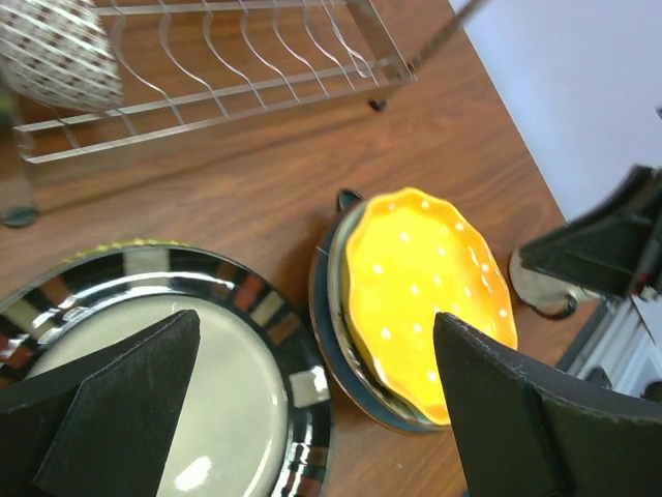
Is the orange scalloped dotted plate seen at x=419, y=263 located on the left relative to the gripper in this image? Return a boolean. false
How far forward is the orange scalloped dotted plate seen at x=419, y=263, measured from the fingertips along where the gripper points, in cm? Something like 14.4 cm.
